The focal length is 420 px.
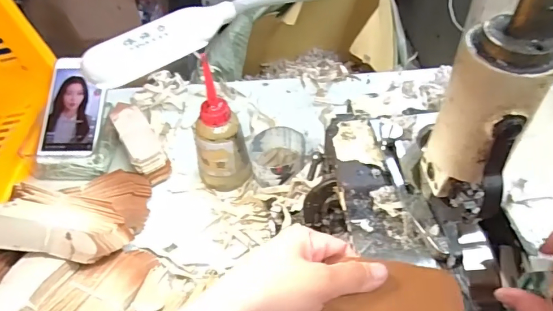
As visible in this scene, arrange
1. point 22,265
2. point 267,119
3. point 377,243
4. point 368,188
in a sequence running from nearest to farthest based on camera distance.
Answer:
1. point 377,243
2. point 368,188
3. point 22,265
4. point 267,119

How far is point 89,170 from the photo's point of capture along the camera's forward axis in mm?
535

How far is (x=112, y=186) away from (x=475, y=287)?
15.47 inches

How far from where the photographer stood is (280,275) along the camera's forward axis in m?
0.245

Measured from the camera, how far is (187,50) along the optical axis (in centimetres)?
23.2

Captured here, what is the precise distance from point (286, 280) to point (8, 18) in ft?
1.802

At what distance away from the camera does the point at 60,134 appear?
0.551 metres

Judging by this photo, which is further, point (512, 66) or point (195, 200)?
point (195, 200)

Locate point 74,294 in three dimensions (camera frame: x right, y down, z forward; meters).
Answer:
(-0.195, 0.135, 0.409)

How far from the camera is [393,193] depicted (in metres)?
0.357

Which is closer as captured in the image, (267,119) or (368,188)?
(368,188)

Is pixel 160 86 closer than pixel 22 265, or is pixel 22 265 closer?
pixel 22 265

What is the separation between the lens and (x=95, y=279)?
421 millimetres

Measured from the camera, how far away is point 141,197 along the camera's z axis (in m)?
0.506

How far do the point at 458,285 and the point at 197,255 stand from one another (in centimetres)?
28.0

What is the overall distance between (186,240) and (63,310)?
14.2 centimetres

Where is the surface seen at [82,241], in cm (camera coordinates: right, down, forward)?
(-18.8, 8.4, 40.9)

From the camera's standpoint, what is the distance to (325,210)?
17.85 inches

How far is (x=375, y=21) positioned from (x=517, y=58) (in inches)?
31.66

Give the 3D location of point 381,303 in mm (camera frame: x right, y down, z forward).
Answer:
(71, 100, 284)

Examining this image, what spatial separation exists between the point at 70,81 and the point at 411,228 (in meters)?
0.480

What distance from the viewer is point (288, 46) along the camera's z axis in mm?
1283

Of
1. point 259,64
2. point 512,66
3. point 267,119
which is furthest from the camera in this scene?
point 259,64
